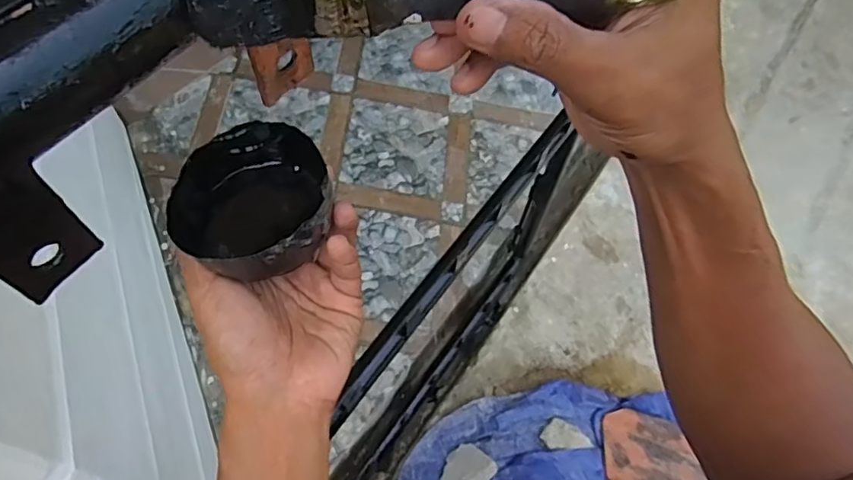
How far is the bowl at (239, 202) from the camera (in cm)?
31.2
